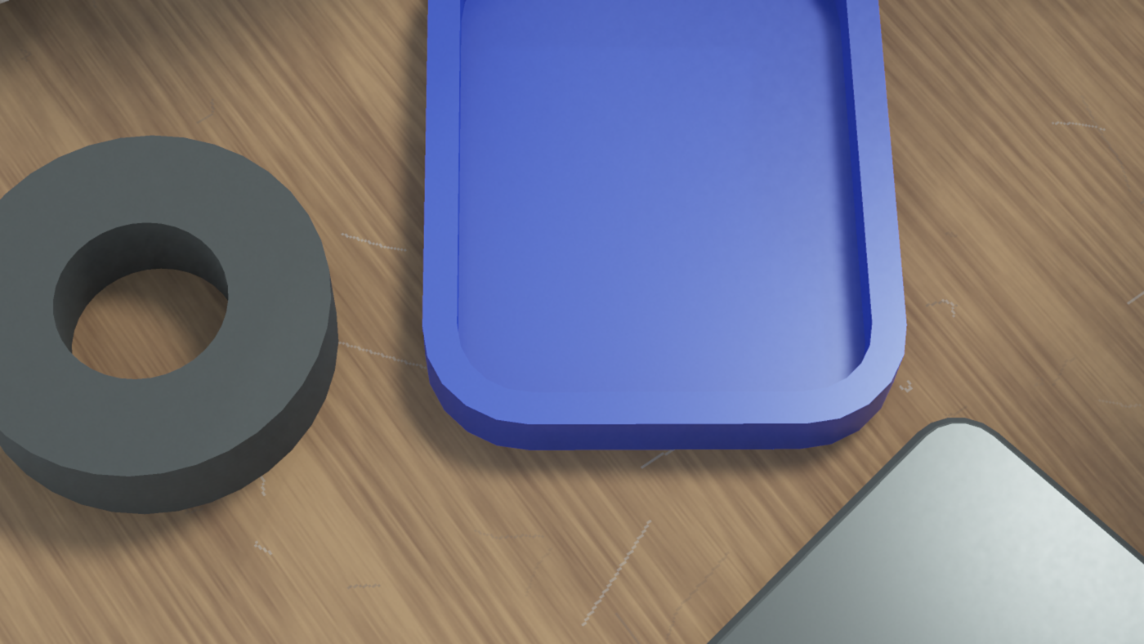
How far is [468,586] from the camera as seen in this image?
1.317 feet

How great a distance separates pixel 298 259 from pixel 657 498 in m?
0.080

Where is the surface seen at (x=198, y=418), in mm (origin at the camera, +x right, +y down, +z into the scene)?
(-67, 17, 394)

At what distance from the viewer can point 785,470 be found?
1.354ft

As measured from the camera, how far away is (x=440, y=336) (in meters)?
0.409

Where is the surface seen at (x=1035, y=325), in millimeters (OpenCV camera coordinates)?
(90, 1, 427)

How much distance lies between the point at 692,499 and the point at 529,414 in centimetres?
3.5

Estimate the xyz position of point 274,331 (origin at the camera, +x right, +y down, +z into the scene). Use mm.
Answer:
(-54, 2, 402)

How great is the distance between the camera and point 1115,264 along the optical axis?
43.3 centimetres

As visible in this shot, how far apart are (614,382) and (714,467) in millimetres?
25

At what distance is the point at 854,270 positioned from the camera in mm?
428

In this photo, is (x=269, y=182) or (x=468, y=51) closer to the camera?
(x=269, y=182)

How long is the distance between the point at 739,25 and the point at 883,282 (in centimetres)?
6.8

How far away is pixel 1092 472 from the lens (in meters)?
0.414

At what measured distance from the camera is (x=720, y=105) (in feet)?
1.454

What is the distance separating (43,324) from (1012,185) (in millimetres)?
190

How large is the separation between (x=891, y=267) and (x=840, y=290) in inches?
0.50

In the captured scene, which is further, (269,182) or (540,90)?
(540,90)

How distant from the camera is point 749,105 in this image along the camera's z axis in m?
0.443

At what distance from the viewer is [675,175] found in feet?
1.430
